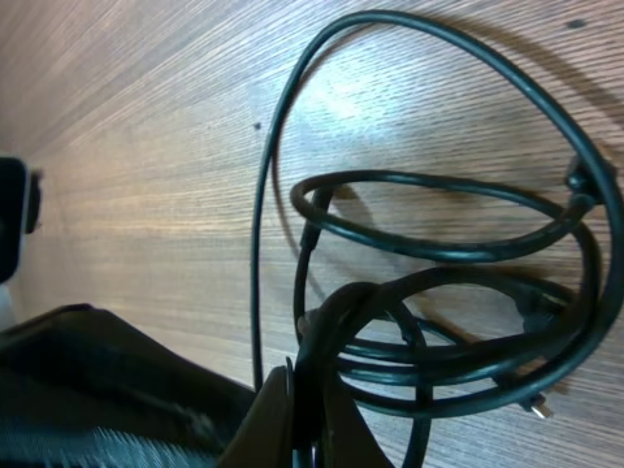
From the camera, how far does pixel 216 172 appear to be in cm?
30.8

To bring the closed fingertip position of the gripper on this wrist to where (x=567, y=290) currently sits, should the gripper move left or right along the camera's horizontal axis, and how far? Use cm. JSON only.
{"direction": "right", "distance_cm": 10.7}

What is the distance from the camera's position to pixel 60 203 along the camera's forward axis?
512 mm

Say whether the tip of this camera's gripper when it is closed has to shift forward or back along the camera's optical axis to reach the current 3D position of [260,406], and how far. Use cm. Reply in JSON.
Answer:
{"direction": "back", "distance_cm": 2.3}

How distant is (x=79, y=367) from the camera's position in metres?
0.129

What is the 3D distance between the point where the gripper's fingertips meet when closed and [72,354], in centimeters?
8.2

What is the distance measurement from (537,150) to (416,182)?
0.176ft

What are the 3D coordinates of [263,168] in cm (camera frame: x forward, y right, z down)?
(27.2, -3.2, -4.2)

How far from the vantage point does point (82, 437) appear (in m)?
0.098

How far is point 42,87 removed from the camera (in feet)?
1.581

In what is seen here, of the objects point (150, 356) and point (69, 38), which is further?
point (69, 38)

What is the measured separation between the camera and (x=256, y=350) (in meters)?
0.307

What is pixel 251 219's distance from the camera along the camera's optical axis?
0.962 ft

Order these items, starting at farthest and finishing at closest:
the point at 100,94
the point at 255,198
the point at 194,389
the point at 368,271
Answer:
1. the point at 100,94
2. the point at 255,198
3. the point at 368,271
4. the point at 194,389

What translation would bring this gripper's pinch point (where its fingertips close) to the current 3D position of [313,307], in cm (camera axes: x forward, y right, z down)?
(17.7, 0.3, 1.3)

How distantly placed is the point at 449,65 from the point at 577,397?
0.511ft

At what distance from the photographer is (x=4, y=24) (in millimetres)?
522

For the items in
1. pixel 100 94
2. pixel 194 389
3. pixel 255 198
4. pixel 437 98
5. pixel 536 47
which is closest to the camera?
pixel 194 389

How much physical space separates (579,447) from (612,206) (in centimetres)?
11.2

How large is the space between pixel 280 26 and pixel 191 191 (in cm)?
14.5

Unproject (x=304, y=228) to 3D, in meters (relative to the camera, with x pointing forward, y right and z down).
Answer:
(0.263, -0.005, -0.004)

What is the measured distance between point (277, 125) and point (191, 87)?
93mm

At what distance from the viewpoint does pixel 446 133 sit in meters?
0.196

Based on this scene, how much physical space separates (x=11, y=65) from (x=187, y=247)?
0.411 metres

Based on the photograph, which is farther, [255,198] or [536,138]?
[255,198]

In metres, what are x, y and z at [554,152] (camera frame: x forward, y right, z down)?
(0.170, 0.098, -0.033)
